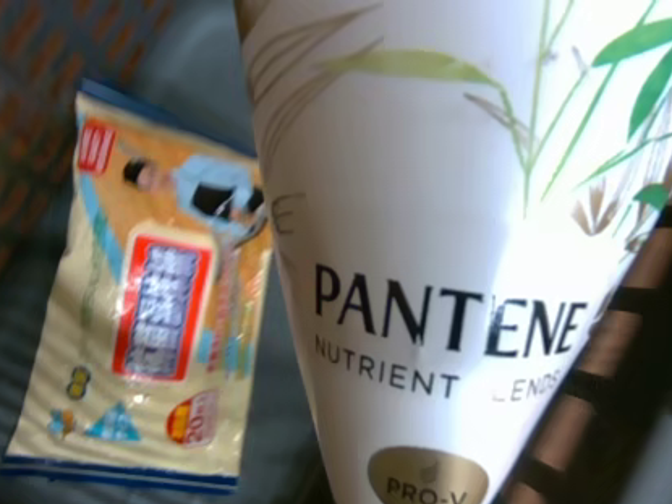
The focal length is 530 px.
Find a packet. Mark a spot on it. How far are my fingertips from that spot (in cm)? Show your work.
Where the fingertips would meet: pixel (380, 479), depth ≈ 9.5 cm
Packet: pixel (133, 414), depth ≈ 31.9 cm
Forward = object depth − fingertip depth = 31.9 − 9.5 = 22.4 cm
Right of the fingertips ≈ -15.3 cm
Down from the fingertips ≈ 4.0 cm
Distance = √(forward² + right² + down²) = √(22.4² + (-15.3)² + 4.0²) = 27.4 cm
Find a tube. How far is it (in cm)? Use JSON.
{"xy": [418, 245], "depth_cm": 5.4}
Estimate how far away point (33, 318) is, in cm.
32.2
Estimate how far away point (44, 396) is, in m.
0.310
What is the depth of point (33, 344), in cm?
32.2
